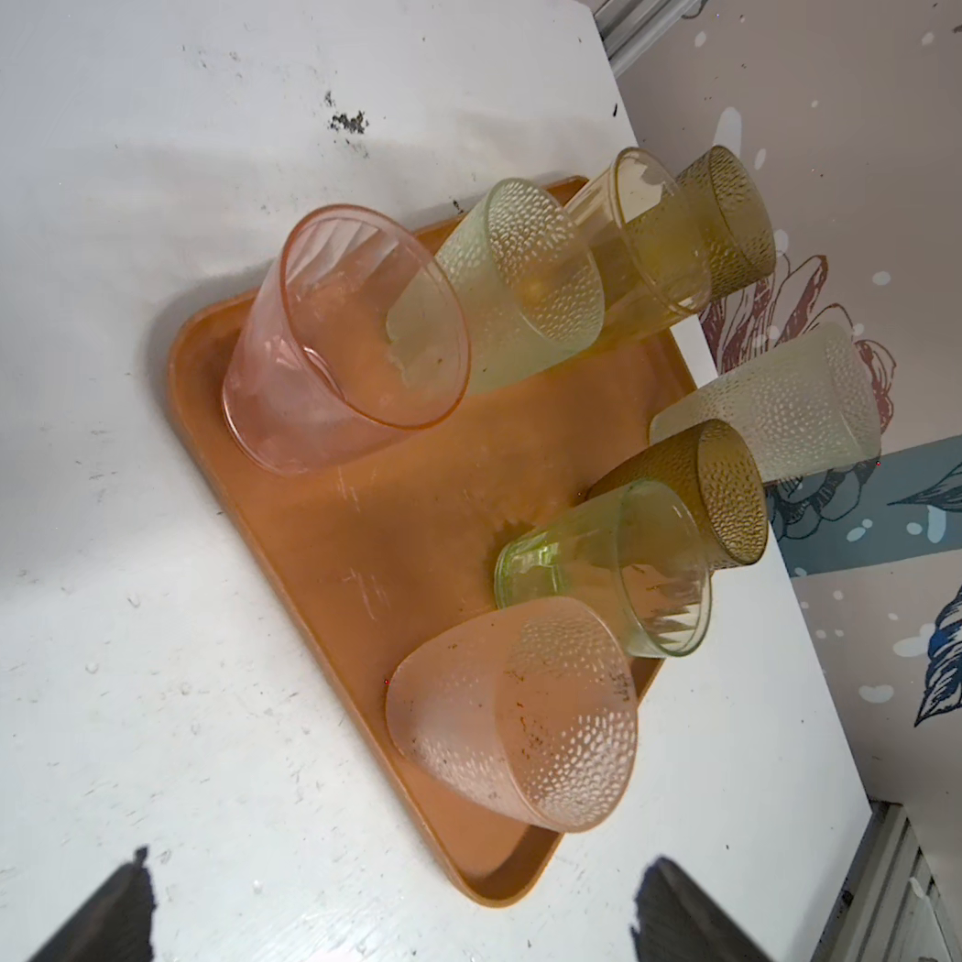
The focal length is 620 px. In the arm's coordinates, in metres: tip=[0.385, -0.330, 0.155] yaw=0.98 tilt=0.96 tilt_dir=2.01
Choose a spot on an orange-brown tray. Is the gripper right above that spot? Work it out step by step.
Orange-brown tray: at (375, 540)
Where the gripper would land: (131, 820)
Offset right in the picture ≈ 0.090 m
Offset up in the picture ≈ 0.103 m
Picture right, in the arm's axes = (cos(yaw), sin(yaw)) = (cos(0.98), sin(0.98)) = (0.557, 0.830)
Picture up, in the arm's axes = (-sin(yaw), cos(yaw)) = (-0.830, 0.557)
Move = offset right × picture right + offset up × picture up = 0.090 × (0.557, 0.830) + 0.103 × (-0.830, 0.557) = (-0.035, 0.132) m
Target = tip + move = (0.385, -0.330) + (-0.035, 0.132) = (0.350, -0.198) m
Distance to move = √((-0.035)² + 0.132²) = 0.137 m
Lined up (within 0.02 m)? 0.137 ≥ 0.02, so no
